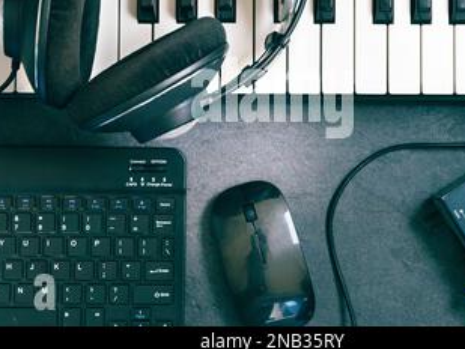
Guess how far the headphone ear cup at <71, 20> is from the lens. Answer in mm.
818 mm
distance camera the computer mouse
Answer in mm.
901 mm
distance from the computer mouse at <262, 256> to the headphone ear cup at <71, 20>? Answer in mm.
216 mm
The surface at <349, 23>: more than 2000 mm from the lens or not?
No
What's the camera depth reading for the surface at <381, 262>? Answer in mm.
936 mm
